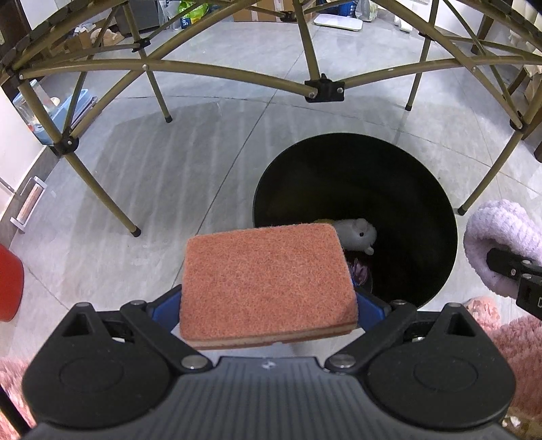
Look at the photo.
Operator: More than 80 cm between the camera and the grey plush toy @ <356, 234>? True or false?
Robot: False.
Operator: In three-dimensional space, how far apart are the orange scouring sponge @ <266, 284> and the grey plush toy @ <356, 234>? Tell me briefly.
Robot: Just about 29.9 cm.
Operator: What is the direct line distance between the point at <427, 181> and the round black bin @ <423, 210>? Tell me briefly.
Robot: approx 4.0 cm
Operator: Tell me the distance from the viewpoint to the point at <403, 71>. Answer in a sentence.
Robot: That's 24.5 cm.
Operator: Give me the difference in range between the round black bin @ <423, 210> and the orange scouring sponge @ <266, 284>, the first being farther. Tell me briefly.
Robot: 14.7 cm more distance.
